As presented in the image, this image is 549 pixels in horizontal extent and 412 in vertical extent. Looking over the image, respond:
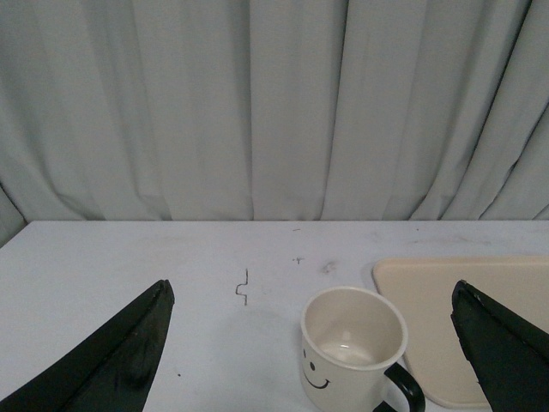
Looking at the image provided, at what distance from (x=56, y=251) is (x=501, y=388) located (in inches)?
23.68

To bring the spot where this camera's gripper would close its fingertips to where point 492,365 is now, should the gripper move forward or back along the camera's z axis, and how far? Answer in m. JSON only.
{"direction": "back", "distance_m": 0.018}

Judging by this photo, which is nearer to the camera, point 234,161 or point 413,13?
point 413,13

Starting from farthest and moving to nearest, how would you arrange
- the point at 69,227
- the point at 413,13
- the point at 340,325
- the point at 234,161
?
the point at 69,227, the point at 234,161, the point at 413,13, the point at 340,325

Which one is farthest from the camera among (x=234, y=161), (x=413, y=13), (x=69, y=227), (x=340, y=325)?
(x=69, y=227)

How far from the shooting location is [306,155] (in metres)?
0.515

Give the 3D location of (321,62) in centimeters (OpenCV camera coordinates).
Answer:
(6.1, -19.2, 44.1)

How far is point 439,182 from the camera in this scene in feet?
1.811

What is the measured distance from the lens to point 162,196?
561mm

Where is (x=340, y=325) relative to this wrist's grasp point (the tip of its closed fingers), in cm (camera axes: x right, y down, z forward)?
(6.5, 10.5, 27.6)

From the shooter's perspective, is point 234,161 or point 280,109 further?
point 234,161

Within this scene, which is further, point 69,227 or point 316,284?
point 69,227

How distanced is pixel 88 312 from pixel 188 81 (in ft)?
1.051

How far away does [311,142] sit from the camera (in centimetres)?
50.2

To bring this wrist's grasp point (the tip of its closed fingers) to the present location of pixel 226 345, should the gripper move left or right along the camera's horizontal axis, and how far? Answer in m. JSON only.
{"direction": "left", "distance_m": 0.063}

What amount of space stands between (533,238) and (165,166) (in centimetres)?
61.2

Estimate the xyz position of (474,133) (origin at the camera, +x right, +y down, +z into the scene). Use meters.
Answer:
(0.304, -0.118, 0.516)

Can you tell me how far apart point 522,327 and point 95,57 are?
0.498 m

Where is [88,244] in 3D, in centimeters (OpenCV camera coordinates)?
(-30.0, 5.4, 55.1)

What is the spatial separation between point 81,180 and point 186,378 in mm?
364

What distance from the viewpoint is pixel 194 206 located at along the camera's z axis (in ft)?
1.875

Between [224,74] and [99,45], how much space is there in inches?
6.14

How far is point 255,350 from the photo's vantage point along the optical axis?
378 millimetres

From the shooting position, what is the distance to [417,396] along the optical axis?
271 millimetres

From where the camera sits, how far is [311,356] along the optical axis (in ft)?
0.977

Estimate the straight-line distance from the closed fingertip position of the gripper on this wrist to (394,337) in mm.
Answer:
259

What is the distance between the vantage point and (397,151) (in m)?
0.517
